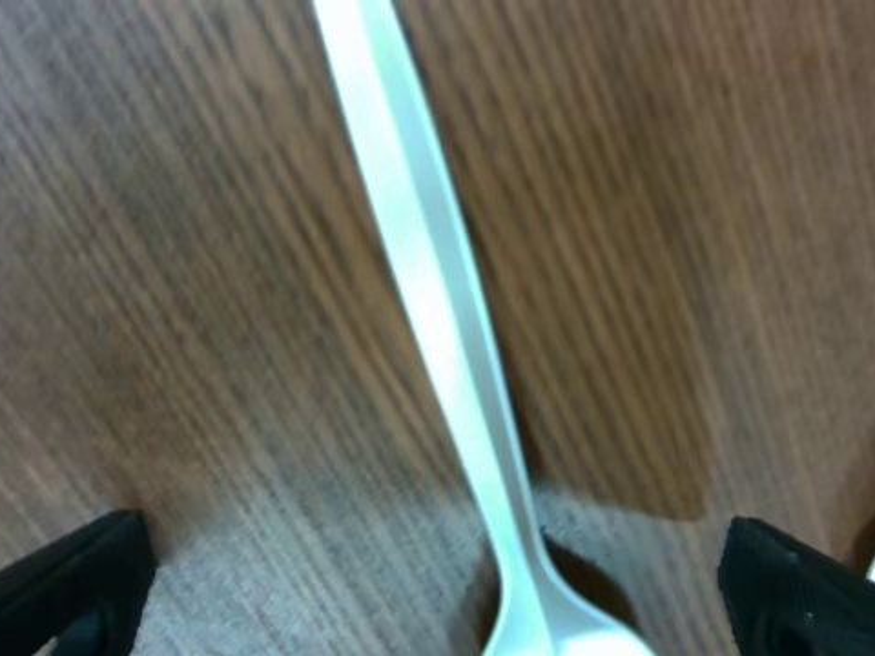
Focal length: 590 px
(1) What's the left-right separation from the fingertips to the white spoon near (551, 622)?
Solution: It comes to 2.0 cm to the right.
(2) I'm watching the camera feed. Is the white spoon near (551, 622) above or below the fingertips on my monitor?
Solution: The white spoon near (551, 622) appears below the fingertips in the image.
